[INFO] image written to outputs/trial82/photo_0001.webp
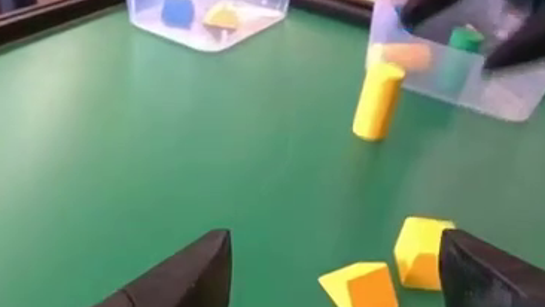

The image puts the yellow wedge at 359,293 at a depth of 258 millimetres.
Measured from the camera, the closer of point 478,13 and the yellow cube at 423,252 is the yellow cube at 423,252.
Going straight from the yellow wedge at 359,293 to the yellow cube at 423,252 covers 44 millimetres.
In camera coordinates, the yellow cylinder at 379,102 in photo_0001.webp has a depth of 399 millimetres.
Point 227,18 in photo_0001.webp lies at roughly 513 millimetres from the camera.
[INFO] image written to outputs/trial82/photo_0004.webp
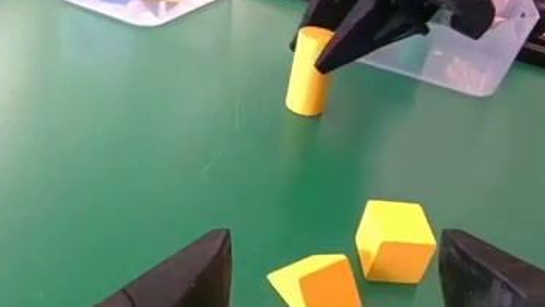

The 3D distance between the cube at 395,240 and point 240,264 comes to 79 millimetres.
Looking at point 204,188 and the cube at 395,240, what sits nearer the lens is the cube at 395,240.
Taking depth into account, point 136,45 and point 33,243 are 244 millimetres apart.
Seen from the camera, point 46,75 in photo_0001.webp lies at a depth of 445 millimetres.
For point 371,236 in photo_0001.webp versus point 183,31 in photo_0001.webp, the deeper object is point 183,31 in photo_0001.webp.
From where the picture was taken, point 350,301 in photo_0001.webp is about 255 millimetres away.
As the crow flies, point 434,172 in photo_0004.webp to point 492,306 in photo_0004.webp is 272 millimetres.
